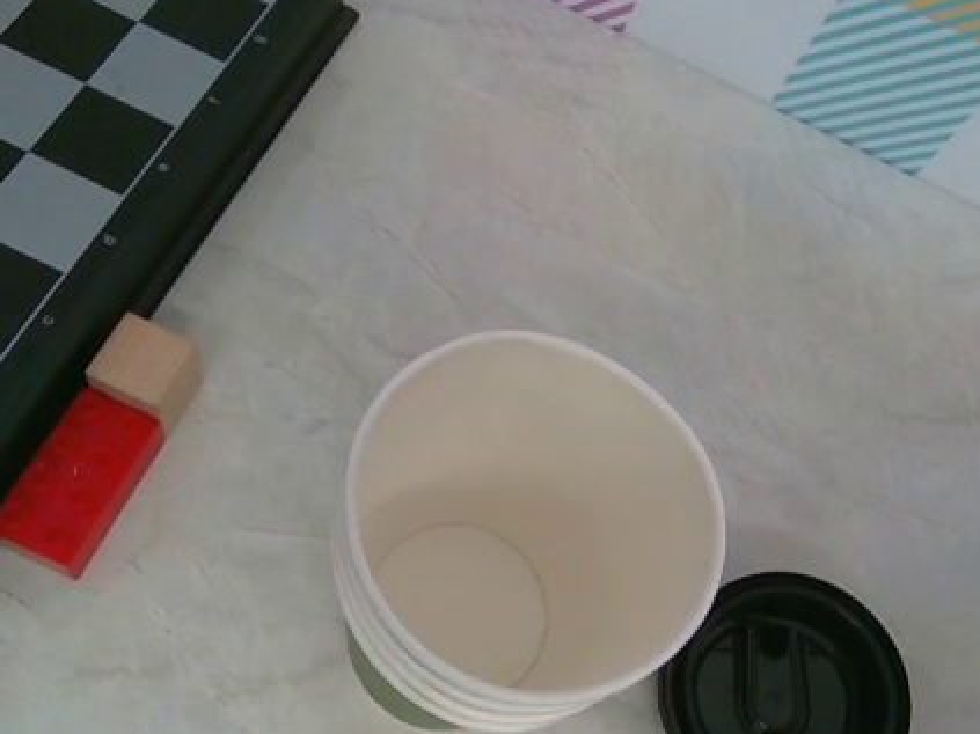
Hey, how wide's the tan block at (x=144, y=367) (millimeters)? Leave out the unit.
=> 36
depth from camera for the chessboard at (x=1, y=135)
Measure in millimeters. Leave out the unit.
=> 344
